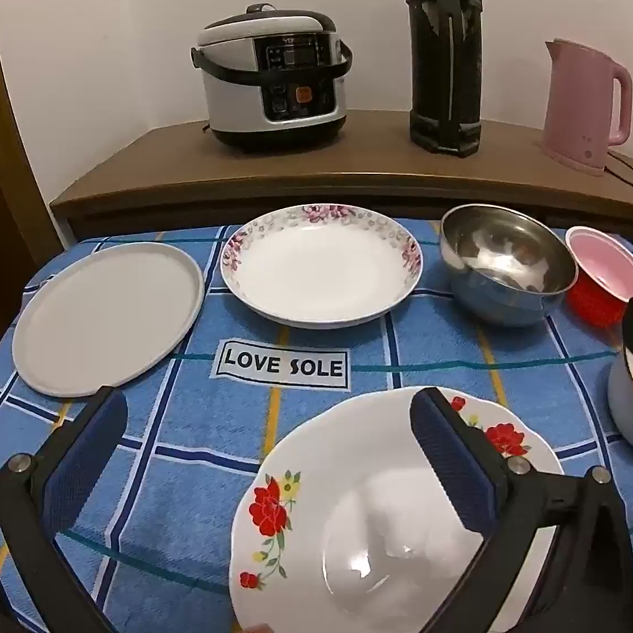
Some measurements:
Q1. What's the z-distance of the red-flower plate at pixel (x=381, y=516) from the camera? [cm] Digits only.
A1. 14.3

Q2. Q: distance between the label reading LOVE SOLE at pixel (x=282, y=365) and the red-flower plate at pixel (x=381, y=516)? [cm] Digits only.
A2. 12.4

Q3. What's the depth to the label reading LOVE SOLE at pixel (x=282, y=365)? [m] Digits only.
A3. 0.238

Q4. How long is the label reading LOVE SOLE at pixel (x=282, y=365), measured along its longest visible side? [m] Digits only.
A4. 0.096

